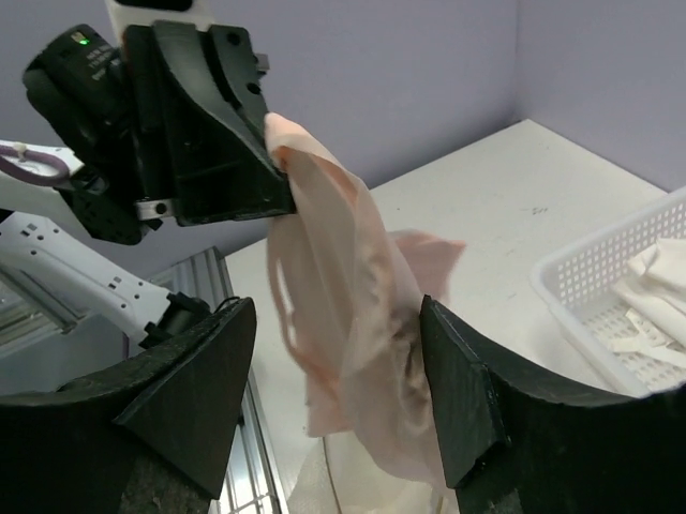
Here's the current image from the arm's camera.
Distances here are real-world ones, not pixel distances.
How far off is the point at (99, 346) from the point at (107, 422)?

approx. 79.9 cm

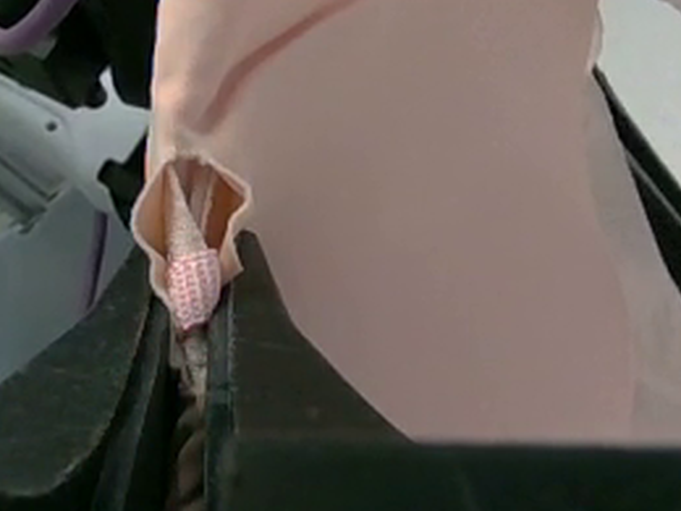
How far off is the point at (278, 158) from the point at (485, 360)?

approx. 5.3 cm

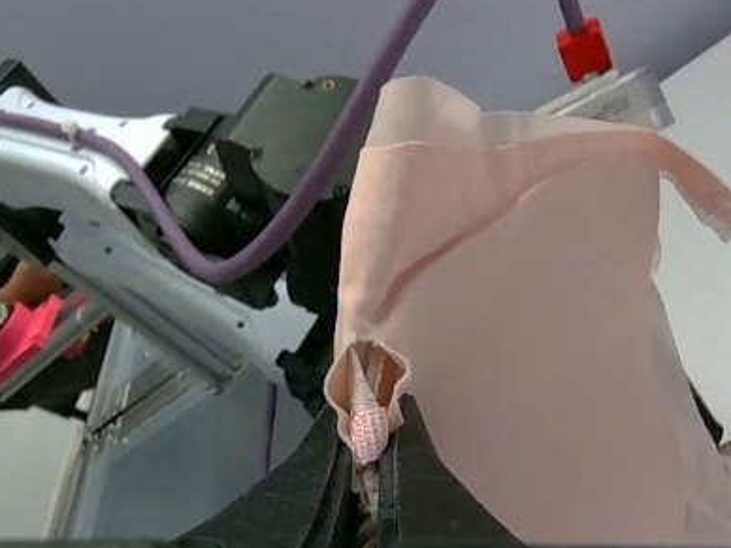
How far off is the point at (125, 55) from the point at (32, 121)?

approx. 27.2 cm

